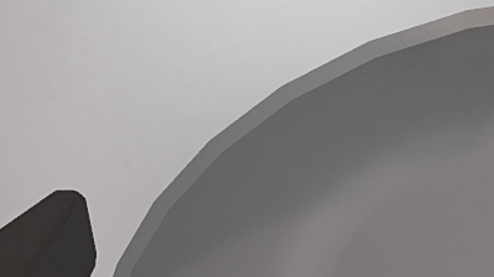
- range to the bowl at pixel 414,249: 181 mm
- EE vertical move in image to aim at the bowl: down
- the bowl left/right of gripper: right
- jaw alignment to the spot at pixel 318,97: left: 2 mm, up: 20 mm
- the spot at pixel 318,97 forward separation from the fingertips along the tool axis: 14 mm
